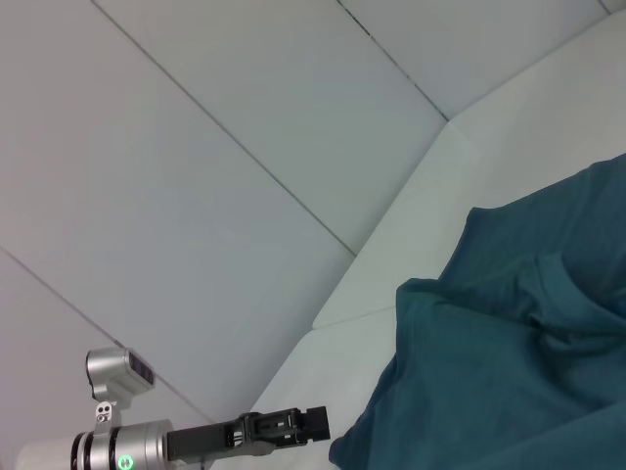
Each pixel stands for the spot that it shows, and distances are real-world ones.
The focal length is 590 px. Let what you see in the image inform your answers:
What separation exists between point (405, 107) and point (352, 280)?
460 mm

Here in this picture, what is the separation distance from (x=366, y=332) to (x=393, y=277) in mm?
109

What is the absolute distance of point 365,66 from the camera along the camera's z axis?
1247 mm

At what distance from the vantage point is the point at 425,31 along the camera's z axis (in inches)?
46.54

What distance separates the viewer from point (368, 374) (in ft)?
2.256

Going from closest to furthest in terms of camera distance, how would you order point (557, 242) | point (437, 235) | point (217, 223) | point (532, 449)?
point (532, 449)
point (557, 242)
point (437, 235)
point (217, 223)

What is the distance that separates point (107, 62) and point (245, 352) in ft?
1.786

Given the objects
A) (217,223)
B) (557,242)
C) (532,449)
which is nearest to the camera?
(532,449)

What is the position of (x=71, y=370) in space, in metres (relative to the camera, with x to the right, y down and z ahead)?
(-0.363, 0.196, 0.881)

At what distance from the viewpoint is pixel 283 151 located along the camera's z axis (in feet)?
3.658

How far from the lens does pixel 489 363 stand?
1.675 ft

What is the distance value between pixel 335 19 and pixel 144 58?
0.418m

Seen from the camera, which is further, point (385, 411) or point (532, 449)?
point (385, 411)

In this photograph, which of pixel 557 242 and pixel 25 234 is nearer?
pixel 557 242

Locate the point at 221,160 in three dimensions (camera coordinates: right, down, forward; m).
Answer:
(-0.174, -0.138, 1.059)

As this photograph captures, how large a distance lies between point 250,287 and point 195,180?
0.686 ft

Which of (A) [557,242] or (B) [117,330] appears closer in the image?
(A) [557,242]

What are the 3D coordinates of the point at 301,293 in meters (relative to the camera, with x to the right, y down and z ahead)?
(-0.030, 0.100, 1.057)

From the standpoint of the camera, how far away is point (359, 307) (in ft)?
2.862

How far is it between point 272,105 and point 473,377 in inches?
29.68

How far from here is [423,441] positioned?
0.500 m

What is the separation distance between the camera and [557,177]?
68.1 cm

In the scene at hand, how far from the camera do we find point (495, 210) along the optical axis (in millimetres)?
736
